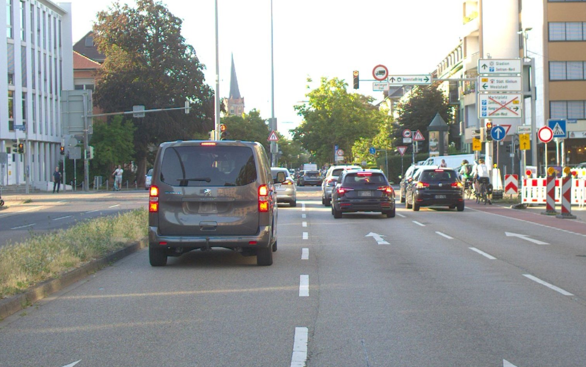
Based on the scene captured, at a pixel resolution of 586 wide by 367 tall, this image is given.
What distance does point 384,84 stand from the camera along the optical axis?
5856cm

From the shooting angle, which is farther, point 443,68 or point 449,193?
point 443,68

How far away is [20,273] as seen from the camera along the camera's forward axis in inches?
616

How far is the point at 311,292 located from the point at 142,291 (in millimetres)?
2090

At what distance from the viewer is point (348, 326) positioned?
42.4ft

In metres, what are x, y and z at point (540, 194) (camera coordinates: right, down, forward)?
(9.04, 0.41, 48.66)

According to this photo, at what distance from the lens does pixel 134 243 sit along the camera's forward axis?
23.1m

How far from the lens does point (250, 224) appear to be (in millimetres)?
19212

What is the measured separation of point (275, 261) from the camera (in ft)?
64.6

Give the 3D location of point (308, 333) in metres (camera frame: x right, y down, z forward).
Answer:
(0.15, 1.38, 12.41)

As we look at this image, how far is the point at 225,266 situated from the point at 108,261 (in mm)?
1860

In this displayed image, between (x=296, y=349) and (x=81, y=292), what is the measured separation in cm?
558

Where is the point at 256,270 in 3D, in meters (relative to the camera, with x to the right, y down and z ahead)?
(-0.53, 1.27, 19.70)

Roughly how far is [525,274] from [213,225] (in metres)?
4.52

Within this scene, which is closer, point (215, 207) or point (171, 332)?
point (171, 332)

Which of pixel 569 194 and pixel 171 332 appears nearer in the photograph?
pixel 171 332

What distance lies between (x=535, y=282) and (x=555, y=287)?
0.65 meters

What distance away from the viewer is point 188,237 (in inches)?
756

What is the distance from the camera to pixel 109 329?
1274 cm

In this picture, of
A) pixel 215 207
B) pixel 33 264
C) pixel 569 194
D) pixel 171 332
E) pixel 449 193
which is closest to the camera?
pixel 171 332

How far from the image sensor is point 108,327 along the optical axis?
12865mm

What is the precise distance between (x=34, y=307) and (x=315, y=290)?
3.82 metres

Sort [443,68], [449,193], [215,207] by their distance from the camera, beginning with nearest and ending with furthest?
[215,207]
[449,193]
[443,68]
